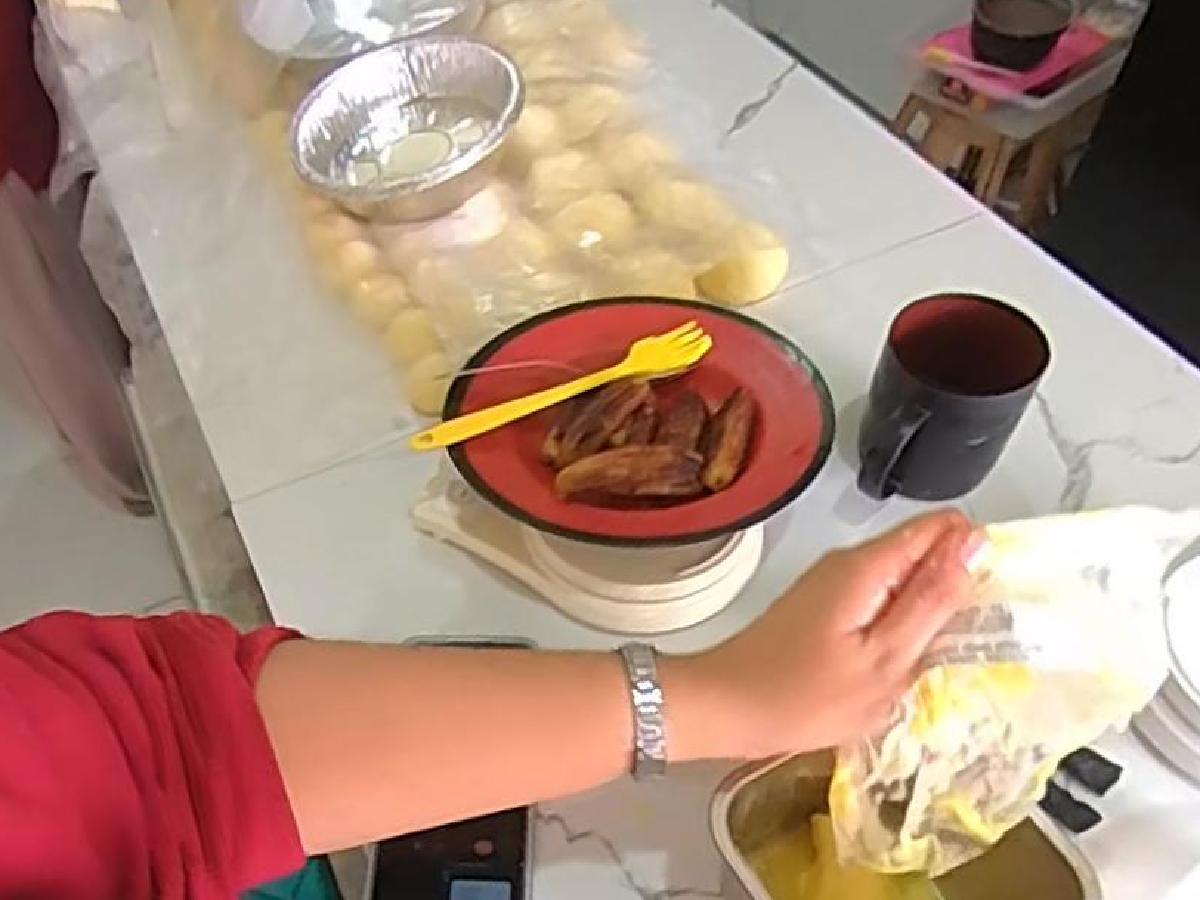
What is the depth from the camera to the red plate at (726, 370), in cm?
56.6
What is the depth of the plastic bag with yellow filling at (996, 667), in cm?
36.7
